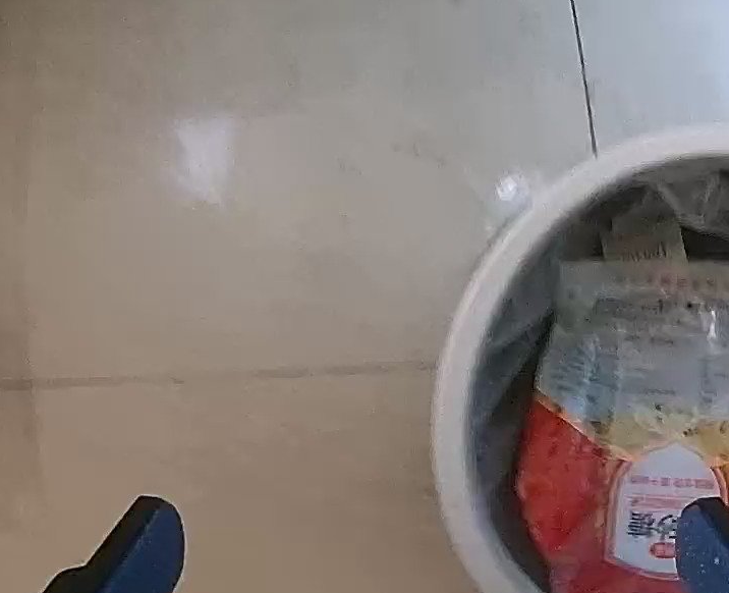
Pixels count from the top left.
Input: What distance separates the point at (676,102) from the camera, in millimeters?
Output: 334 mm
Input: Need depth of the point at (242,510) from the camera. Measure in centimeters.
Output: 40.6 cm
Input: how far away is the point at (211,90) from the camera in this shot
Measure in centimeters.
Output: 41.3 cm
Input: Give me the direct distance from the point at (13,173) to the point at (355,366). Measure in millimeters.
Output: 336 mm
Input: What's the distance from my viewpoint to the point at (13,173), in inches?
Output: 18.0 in
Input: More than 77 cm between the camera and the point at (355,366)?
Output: No
